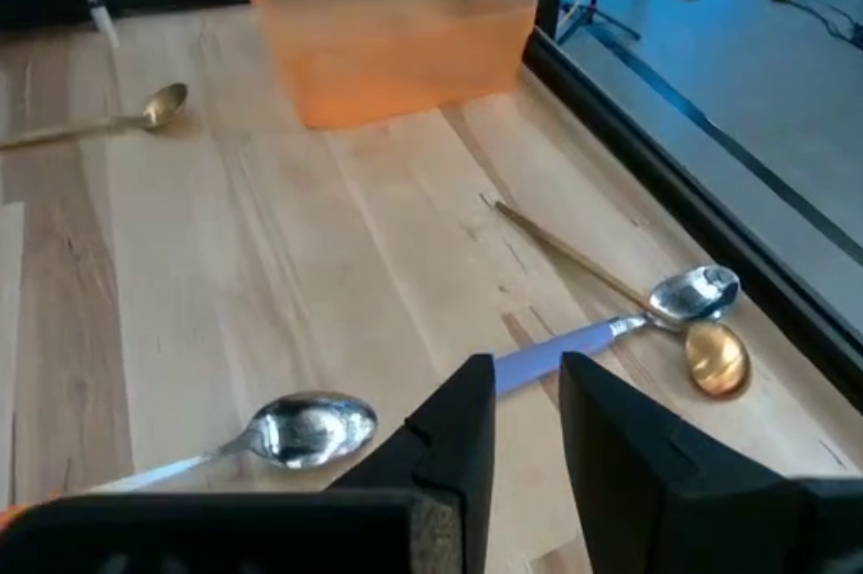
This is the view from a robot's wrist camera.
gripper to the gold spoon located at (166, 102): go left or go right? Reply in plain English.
The lateral correction needed for the gold spoon located at (166, 102) is to the left.

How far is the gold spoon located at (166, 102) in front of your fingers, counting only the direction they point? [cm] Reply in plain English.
The approach-axis offset between the TCP and the gold spoon located at (166, 102) is 29.1 cm.

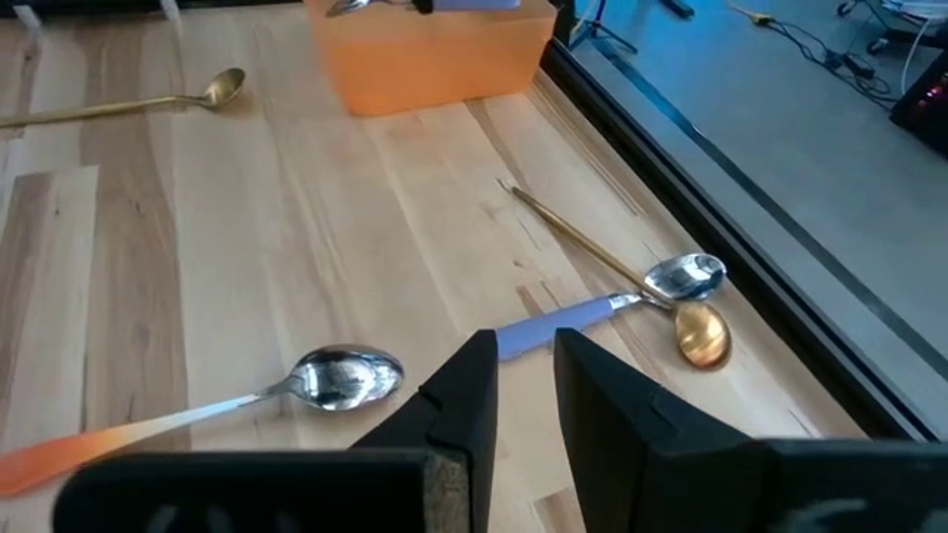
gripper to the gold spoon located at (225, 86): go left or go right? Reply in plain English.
The lateral correction needed for the gold spoon located at (225, 86) is to the left.

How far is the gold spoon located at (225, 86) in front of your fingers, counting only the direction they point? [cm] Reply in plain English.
The approach-axis offset between the TCP and the gold spoon located at (225, 86) is 29.4 cm.

